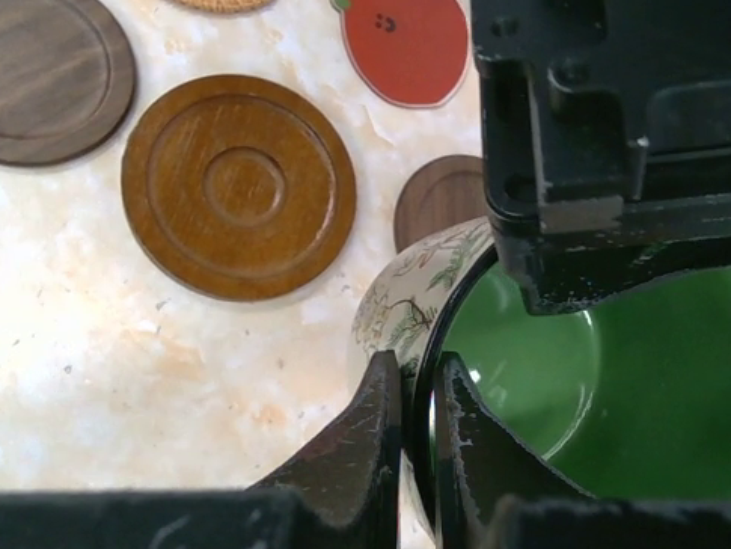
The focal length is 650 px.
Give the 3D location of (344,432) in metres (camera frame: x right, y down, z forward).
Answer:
(-0.003, 0.023, 0.097)

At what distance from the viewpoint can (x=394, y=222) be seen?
349 millimetres

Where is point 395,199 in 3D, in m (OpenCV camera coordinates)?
(0.017, -0.040, 0.355)

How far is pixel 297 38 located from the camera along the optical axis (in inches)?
13.72

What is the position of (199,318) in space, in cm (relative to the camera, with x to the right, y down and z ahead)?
(-7.6, 2.1, 31.5)

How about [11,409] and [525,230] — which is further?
[11,409]

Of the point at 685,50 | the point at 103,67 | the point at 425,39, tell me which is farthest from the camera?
the point at 425,39

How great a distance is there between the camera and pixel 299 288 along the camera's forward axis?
1.088ft

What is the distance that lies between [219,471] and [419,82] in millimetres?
229

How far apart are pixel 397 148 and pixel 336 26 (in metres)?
0.073

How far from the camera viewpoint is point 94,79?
308 mm

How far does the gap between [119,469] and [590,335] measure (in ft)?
0.697

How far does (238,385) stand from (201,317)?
0.119 ft

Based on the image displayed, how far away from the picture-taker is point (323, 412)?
12.91 inches

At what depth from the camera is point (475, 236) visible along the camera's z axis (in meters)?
0.154

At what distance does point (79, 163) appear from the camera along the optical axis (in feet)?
1.004

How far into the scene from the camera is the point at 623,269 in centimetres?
12.4

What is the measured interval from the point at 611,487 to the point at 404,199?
8.05 inches

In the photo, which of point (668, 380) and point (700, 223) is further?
point (668, 380)

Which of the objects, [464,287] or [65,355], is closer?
[464,287]

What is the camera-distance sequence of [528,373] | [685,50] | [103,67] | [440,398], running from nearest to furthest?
[685,50] → [440,398] → [528,373] → [103,67]

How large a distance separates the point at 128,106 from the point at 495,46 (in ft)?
0.890

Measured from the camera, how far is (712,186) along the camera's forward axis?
0.242 ft
